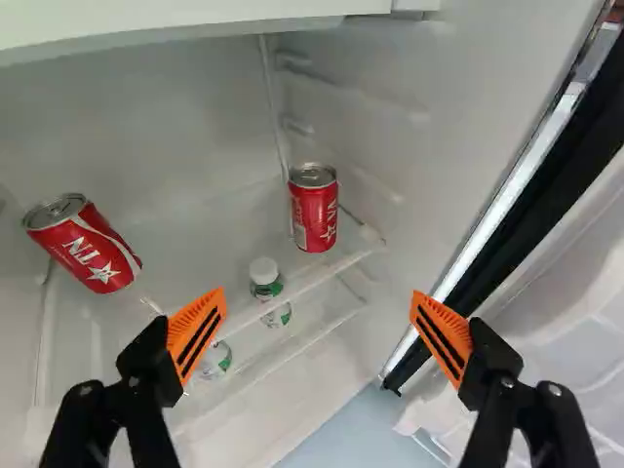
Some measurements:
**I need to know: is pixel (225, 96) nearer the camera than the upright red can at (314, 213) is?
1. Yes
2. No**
2

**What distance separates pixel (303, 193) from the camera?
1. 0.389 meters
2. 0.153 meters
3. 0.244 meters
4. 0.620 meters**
3

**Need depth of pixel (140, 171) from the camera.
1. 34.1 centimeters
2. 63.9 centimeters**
1

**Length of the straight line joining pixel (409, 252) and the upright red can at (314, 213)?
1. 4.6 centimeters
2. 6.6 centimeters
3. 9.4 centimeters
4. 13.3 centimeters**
4

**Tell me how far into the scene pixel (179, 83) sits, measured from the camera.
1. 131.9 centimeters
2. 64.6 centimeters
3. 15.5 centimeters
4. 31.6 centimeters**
4

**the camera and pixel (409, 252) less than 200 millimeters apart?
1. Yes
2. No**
2

